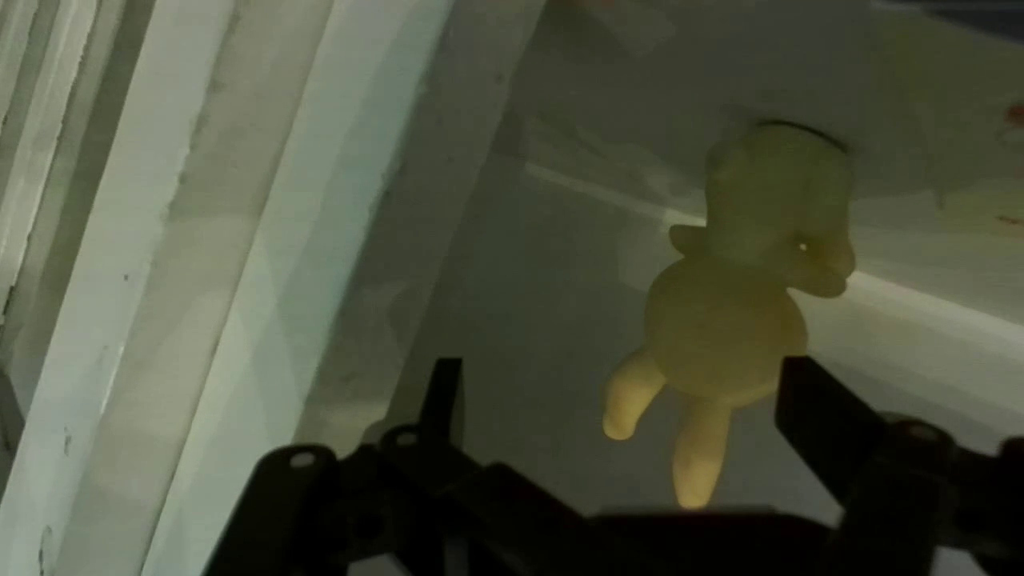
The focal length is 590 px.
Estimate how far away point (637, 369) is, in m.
0.220
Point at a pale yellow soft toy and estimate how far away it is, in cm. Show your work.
Location: (723, 321)
Edges: (661, 273), (805, 347)
Apparent size = sqrt((805 - 661)**2 + (347 - 273)**2) = 162 px
Physical size ~ 5.3 cm
Depth = focal length * physical size / apparent size = 590 * 5.3 / 162 = 19.3 cm
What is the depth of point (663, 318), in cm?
20.7
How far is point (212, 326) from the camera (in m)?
0.162
